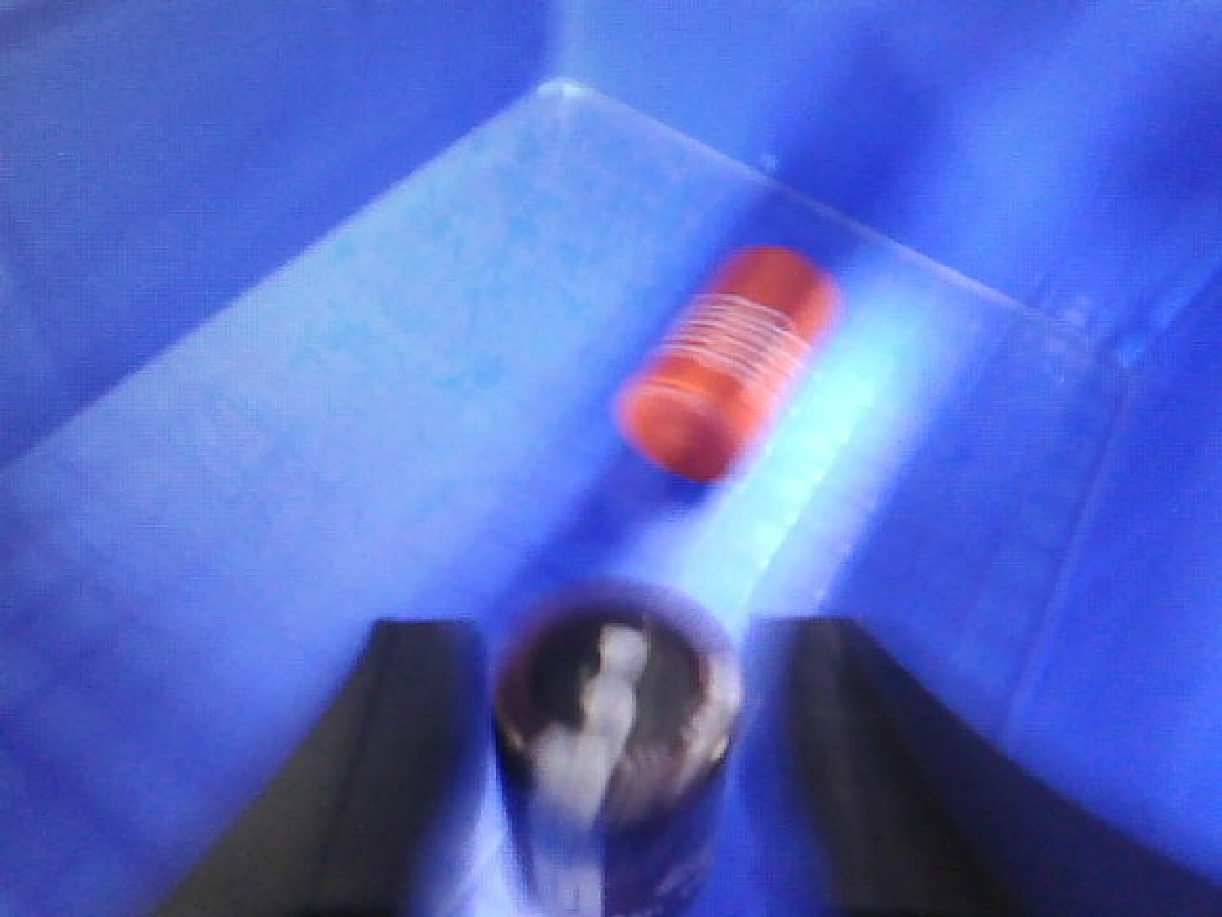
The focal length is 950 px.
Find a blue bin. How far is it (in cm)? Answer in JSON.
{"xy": [344, 442], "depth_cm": 33.2}
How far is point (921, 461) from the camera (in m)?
0.360
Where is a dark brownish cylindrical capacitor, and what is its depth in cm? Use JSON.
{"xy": [617, 738], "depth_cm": 11.3}
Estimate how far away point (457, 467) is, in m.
0.333
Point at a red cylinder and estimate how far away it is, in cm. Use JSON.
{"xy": [728, 358], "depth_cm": 31.5}
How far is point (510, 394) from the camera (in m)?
0.355
